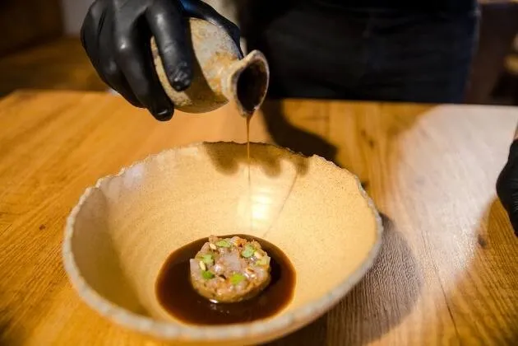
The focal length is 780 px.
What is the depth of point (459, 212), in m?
0.74
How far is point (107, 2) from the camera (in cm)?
64.7
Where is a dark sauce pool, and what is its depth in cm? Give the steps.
Position in the image: (221, 313)
Edges: (155, 290), (293, 287)
Span in pixels = sqrt((293 - 155)^2 + (290 - 287)^2) = 138 px
True span ≈ 11.1 cm
Depth = focal length * true span / span in pixels = 780 * 11.1 / 138 = 62.7 cm
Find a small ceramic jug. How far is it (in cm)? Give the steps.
Position in the image: (218, 73)
Edges: (152, 53), (267, 87)
Span in pixels = sqrt((267 - 152)^2 + (87 - 53)^2) = 120 px
True span ≈ 9.4 cm
Depth = focal length * true span / span in pixels = 780 * 9.4 / 120 = 61.1 cm
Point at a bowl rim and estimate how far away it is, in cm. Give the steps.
Position in the image: (222, 329)
Edges: (69, 277), (370, 267)
Span in pixels = sqrt((370 - 69)^2 + (277 - 267)^2) = 301 px
True span ≈ 20.0 cm
Depth = focal length * true span / span in pixels = 780 * 20.0 / 301 = 51.8 cm
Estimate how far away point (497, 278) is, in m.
0.66
